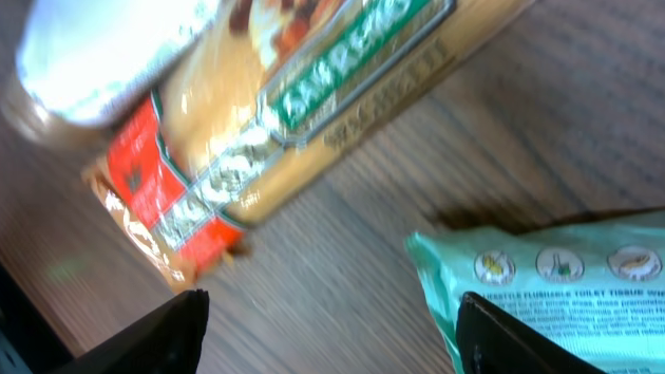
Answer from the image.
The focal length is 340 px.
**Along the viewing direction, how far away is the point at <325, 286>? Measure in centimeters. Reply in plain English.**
The estimated depth of the point at <325, 286> from the camera is 17.9 cm.

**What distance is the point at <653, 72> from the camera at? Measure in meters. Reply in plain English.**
The point at <653, 72> is at a depth of 0.110 m.

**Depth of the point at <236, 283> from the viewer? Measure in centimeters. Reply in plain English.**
From the lens, the point at <236, 283> is about 20.5 cm away.

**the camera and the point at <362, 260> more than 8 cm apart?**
Yes

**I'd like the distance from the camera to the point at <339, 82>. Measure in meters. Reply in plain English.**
From the viewpoint of this photo, the point at <339, 82> is 0.120 m away.

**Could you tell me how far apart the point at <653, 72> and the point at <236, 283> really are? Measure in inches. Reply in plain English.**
The distance separating the point at <653, 72> and the point at <236, 283> is roughly 8.2 in.

